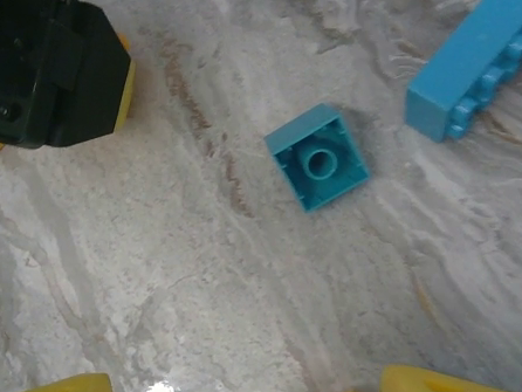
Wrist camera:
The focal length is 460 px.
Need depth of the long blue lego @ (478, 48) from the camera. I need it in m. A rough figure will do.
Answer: 0.18 metres.
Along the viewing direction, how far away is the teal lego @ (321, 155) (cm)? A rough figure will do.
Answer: 20 centimetres.
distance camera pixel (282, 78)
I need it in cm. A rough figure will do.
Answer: 23 centimetres.
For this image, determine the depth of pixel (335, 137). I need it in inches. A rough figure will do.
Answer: 8 inches.
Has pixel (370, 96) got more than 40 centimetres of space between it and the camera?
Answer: No.
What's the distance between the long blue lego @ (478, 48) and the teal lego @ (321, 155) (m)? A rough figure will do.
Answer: 0.07 metres.
